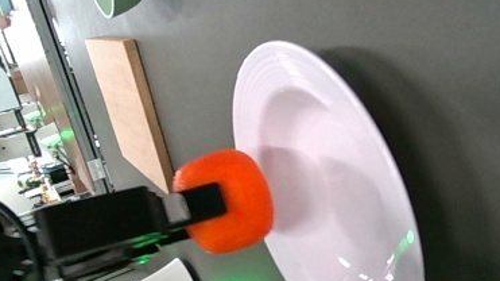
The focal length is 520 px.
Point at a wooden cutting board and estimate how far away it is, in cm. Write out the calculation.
Position in the image: (115, 57)
Opposite edges: (109, 38), (154, 184)
Apparent size = sqrt((154 - 109)**2 + (184 - 38)**2) = 153 px
True size ~ 24.2 cm
Distance from the camera = focal length * true size / apparent size = 520 * 24.2 / 153 = 82.2 cm
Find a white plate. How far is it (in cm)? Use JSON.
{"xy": [342, 241], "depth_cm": 37.6}
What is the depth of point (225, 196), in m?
0.356
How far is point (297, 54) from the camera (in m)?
0.292
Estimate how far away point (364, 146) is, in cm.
27.2
